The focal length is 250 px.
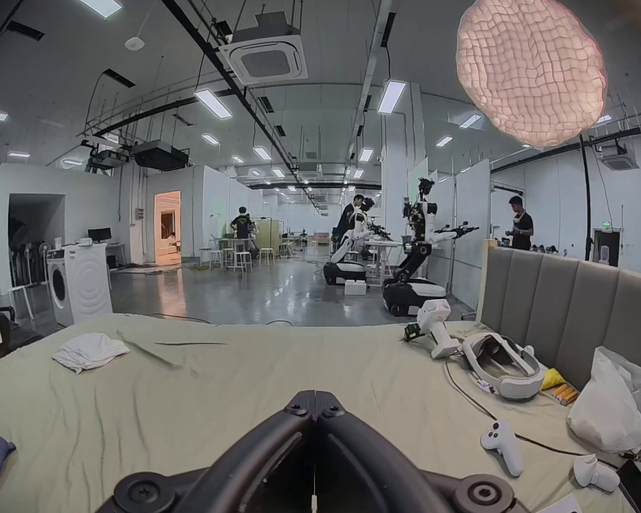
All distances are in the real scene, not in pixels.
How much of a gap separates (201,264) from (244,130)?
4.125 meters

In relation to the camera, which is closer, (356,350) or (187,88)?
(356,350)

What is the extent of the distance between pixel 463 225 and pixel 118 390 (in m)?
2.870

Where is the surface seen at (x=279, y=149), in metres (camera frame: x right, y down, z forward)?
(-1.250, -3.344, 7.198)

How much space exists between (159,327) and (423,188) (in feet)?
8.850

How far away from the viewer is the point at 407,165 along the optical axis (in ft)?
18.563

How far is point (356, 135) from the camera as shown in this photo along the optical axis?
262.24 inches

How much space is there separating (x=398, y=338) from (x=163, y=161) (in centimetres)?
753.9

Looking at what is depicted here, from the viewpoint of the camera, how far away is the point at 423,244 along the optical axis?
253.3 cm

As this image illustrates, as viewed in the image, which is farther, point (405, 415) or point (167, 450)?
point (405, 415)

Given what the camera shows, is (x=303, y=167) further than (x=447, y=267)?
Yes

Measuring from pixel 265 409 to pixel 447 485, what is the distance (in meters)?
0.509

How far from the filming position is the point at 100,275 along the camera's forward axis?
1.932m

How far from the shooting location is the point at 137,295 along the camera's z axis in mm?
3211

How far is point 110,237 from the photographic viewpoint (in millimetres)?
5302

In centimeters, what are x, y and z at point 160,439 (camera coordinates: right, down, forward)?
(-30.6, 33.4, 30.8)

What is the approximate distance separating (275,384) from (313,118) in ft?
24.426

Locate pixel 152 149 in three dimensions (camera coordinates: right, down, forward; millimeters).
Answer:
(-4288, -2906, 5061)

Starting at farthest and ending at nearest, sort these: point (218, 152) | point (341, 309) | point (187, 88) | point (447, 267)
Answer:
point (218, 152) > point (187, 88) > point (447, 267) > point (341, 309)

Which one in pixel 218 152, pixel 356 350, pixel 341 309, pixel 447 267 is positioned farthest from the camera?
pixel 218 152

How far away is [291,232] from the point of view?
702.2 centimetres

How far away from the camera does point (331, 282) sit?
4045 millimetres

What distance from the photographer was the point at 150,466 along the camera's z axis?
23.8 centimetres
